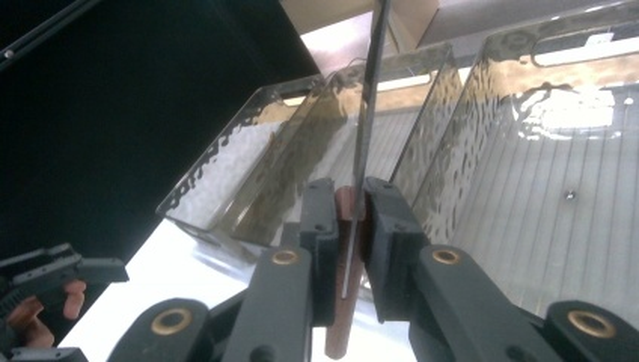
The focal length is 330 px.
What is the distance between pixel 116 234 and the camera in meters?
1.15

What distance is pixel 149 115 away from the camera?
3.864 ft

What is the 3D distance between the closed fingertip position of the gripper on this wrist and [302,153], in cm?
28.3

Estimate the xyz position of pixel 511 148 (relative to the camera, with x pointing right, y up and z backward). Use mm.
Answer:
(180, 30, -305)

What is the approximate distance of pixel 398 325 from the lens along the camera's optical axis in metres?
0.26

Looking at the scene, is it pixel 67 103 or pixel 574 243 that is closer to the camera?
pixel 574 243

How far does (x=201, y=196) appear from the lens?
1.595 feet

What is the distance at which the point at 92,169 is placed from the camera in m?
1.07

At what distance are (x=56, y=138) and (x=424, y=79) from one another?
1111 mm

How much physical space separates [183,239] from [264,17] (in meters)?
1.29

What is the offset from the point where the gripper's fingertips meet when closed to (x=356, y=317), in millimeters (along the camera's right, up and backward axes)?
(23, -109, -165)

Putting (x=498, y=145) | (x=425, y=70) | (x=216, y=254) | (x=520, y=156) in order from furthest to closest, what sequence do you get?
(x=216, y=254) → (x=425, y=70) → (x=498, y=145) → (x=520, y=156)

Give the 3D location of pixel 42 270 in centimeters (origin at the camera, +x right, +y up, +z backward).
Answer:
(-24.3, -7.9, -28.6)

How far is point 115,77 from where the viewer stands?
1089 mm

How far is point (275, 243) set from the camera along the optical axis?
352 mm

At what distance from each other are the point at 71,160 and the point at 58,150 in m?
0.05

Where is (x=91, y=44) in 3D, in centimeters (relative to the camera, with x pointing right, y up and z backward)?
(-72.7, 43.6, -103.7)

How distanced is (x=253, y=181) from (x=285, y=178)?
3.7 cm

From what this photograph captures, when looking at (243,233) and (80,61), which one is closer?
(243,233)

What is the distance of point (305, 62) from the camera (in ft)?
5.57

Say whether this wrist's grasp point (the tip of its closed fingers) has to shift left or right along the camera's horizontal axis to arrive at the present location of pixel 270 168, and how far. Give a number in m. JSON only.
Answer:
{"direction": "left", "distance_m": 0.067}

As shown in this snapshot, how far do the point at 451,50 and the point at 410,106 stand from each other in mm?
103

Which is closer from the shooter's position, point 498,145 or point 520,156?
point 520,156

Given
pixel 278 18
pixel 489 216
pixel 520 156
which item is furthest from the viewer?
pixel 278 18

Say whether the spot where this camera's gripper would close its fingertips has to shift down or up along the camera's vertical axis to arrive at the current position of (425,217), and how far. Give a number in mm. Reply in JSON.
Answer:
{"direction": "down", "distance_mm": 20}

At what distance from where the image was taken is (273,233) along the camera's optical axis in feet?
1.18

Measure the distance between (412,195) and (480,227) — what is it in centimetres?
6.1
